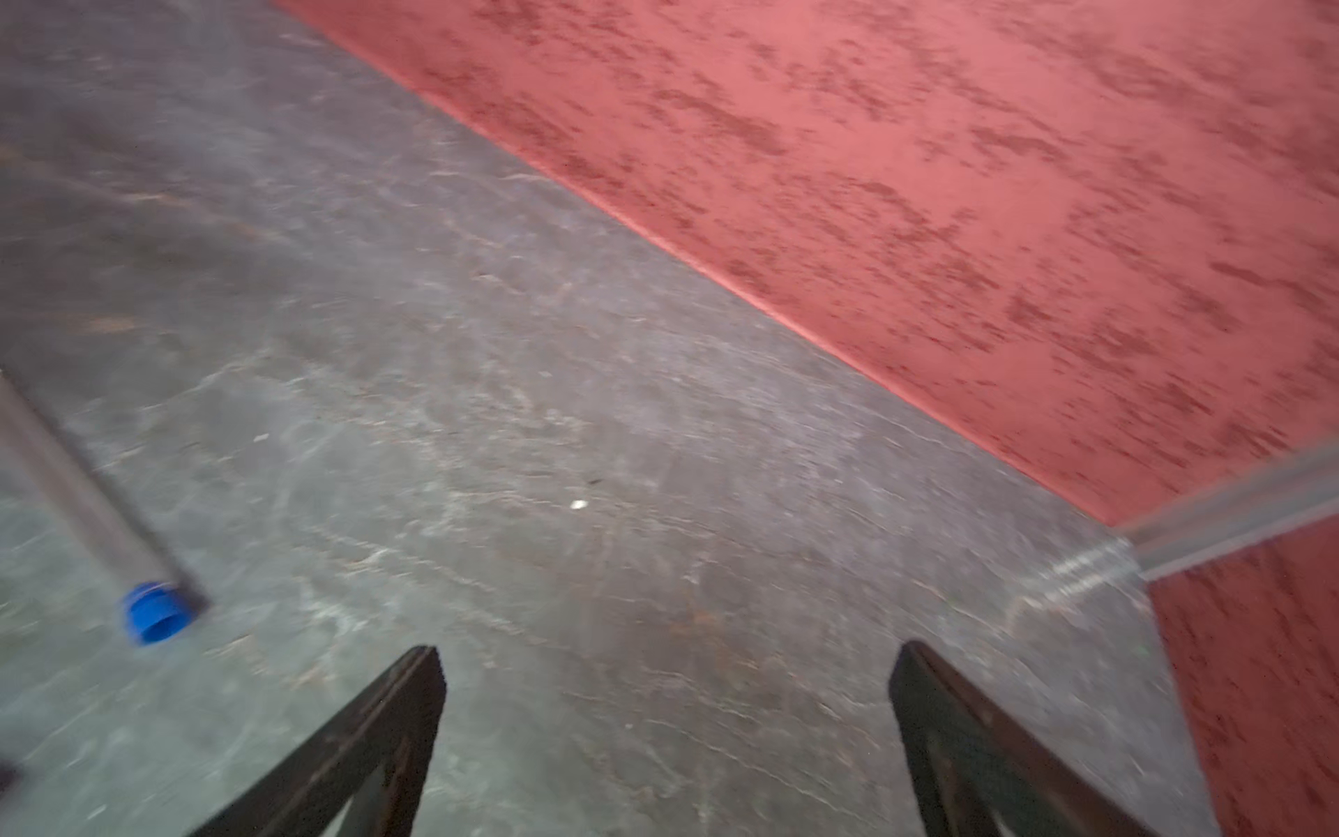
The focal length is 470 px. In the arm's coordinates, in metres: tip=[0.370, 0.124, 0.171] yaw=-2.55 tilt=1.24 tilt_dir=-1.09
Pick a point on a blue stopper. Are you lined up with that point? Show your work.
Blue stopper: at (155, 605)
Going straight down, the gripper lands at: (556, 790)
Gap right in the image ≈ -0.170 m
Gap up in the image ≈ 0.047 m
Image right, in the arm's axes = (cos(yaw), sin(yaw)) = (cos(-2.55), sin(-2.55)) = (-0.830, -0.558)
Image up, in the arm's axes = (-sin(yaw), cos(yaw)) = (0.558, -0.830)
Move = gap right × image right + gap up × image up = -0.170 × (-0.830, -0.558) + 0.047 × (0.558, -0.830) = (0.167, 0.056) m
New position = tip + move = (0.370, 0.124) + (0.167, 0.056) = (0.537, 0.180) m
Length of the move = √(0.167² + 0.056²) = 0.176 m
Lined up (within 0.02 m)? 0.176 ≥ 0.02, so no
